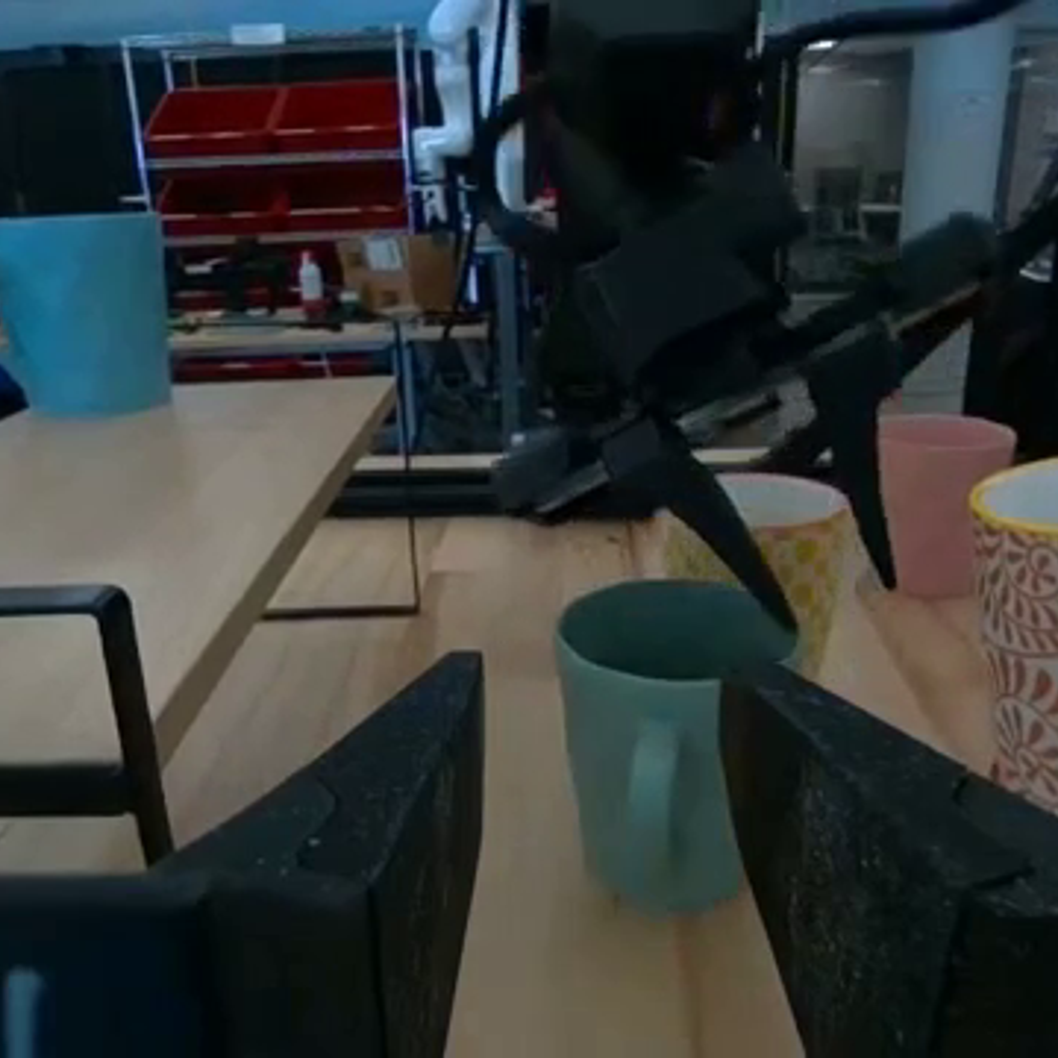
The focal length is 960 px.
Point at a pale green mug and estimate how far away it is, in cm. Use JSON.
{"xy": [659, 636], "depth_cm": 34.5}
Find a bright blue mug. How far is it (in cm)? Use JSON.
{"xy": [72, 265], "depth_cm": 46.5}
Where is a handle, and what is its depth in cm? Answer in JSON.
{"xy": [653, 753], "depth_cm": 28.6}
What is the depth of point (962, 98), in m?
3.865
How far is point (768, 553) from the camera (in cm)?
34.3
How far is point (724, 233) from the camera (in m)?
0.278
